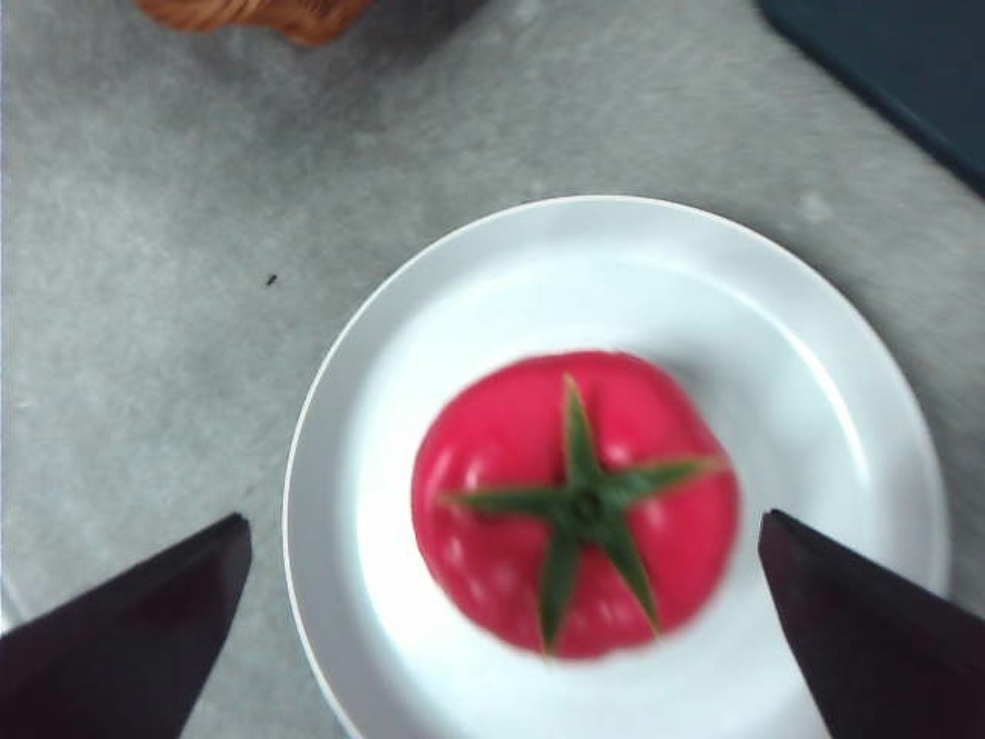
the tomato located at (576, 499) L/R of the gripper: right
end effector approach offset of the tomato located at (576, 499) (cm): 2.4
